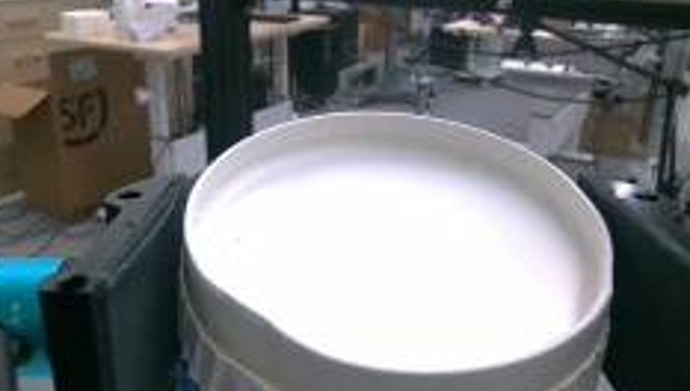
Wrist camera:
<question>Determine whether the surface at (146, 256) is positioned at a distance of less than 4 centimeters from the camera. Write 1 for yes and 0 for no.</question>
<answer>0</answer>
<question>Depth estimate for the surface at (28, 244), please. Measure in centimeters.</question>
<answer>229 centimeters.</answer>
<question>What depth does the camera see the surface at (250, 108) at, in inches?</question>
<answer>It's roughly 57 inches from the lens.</answer>
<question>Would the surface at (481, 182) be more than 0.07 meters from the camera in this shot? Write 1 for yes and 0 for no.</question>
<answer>1</answer>
